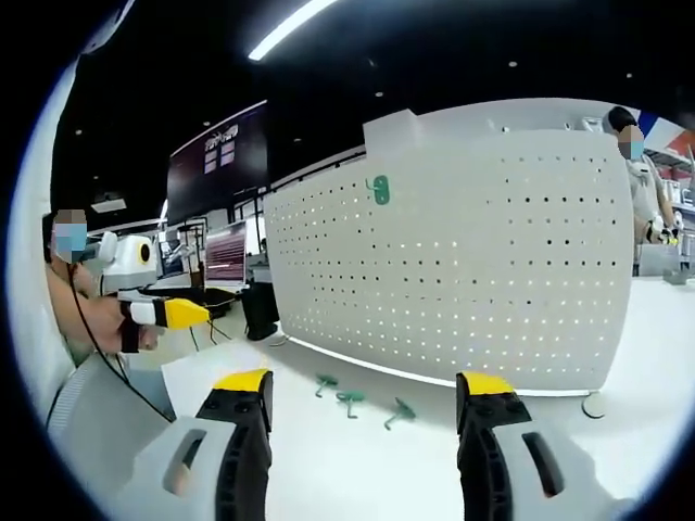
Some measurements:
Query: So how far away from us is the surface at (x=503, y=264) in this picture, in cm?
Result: roughly 25.0cm
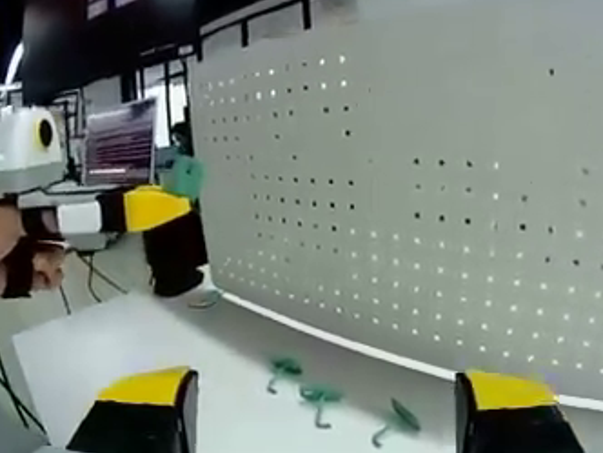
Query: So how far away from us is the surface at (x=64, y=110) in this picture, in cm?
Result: roughly 382.8cm
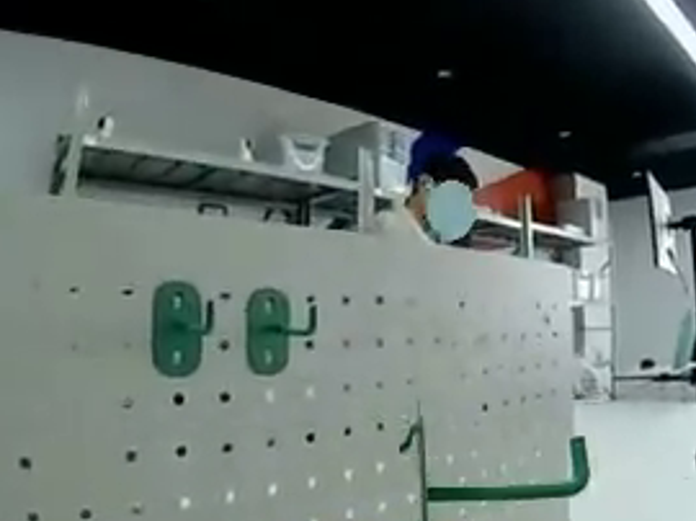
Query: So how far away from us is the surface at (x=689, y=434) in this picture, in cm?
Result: roughly 118.3cm
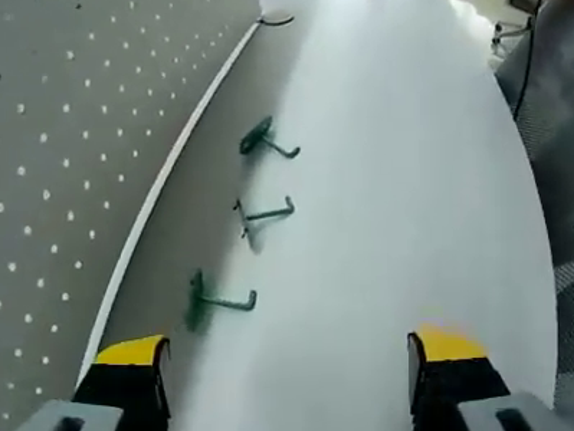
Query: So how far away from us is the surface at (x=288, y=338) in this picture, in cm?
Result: roughly 18.8cm
